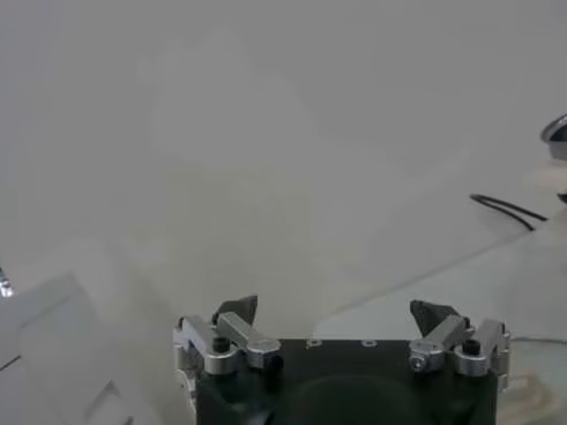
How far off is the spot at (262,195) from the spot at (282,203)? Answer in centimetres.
3.9 cm.
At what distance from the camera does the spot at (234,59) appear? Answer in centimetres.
66.8 cm.
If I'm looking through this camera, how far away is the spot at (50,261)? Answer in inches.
30.8 in.
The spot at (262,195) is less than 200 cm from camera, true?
Yes.
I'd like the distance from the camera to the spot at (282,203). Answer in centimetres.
71.2 cm.
